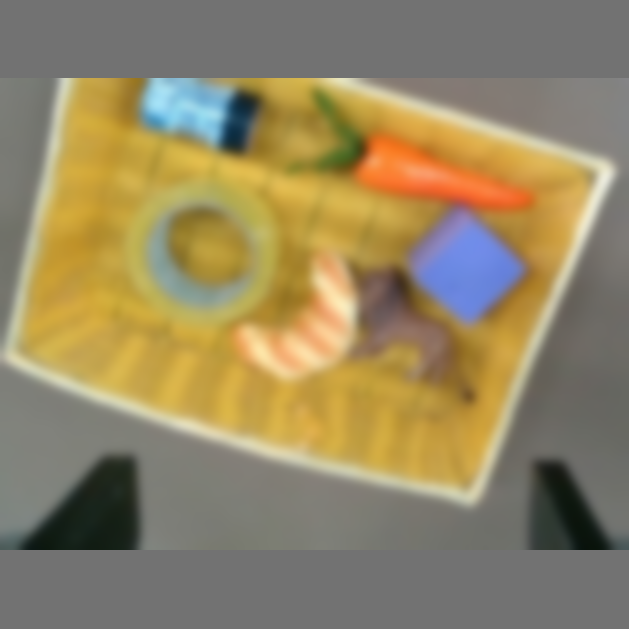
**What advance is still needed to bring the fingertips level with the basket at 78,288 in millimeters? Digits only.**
381

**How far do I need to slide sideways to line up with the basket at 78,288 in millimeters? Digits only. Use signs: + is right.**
-235

